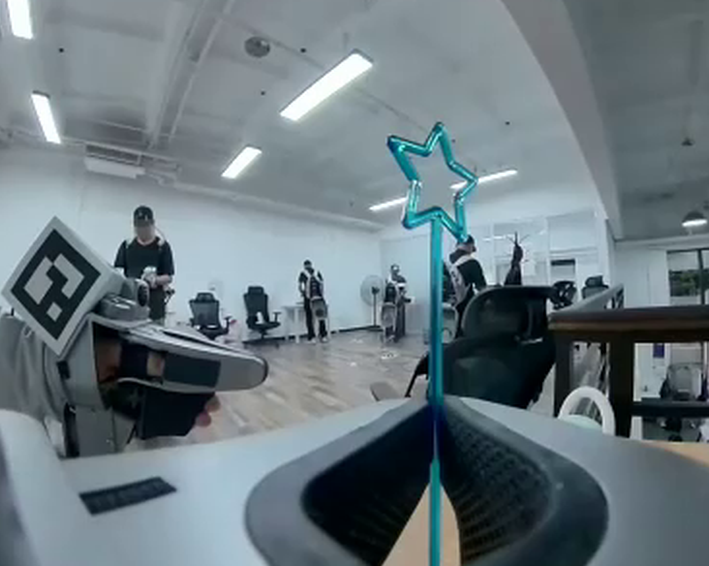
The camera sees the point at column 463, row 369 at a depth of 0.78 m.
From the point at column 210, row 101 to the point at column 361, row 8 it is 2.41 m.
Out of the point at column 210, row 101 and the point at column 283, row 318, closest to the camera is the point at column 210, row 101.
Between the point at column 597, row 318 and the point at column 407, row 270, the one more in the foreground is the point at column 597, row 318.
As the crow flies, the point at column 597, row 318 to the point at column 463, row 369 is 0.39 m.
